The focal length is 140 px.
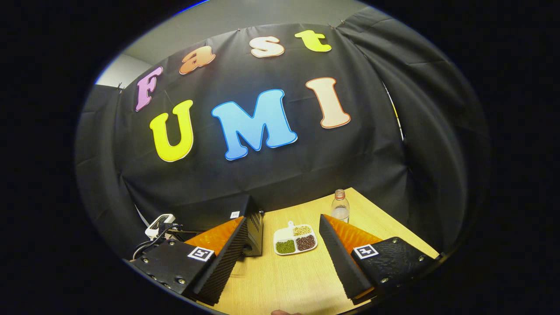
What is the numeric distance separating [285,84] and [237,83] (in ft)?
0.839

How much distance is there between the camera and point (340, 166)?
0.728 meters

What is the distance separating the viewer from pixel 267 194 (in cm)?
71.3

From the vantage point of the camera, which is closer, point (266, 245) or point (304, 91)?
point (266, 245)

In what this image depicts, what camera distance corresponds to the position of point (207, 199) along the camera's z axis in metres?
0.659

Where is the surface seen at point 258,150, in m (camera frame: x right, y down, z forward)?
(-0.112, -0.056, 0.678)

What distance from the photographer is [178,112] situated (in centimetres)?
57.0

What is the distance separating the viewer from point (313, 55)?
0.643 metres

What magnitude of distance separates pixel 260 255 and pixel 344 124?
0.811m

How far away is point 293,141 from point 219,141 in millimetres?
374

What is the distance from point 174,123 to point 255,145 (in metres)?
0.482

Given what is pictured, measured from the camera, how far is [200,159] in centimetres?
64.6

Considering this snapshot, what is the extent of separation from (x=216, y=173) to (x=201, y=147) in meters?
0.178

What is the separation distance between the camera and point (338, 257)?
0.071m

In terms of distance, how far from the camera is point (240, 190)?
2.286 ft

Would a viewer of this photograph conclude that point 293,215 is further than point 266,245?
Yes

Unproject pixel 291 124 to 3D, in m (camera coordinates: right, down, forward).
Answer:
(0.047, -0.207, 0.677)

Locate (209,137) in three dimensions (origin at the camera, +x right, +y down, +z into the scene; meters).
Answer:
(-0.369, -0.138, 0.648)

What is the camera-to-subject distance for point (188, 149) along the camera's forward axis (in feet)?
2.010

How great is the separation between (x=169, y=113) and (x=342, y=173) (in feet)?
3.426
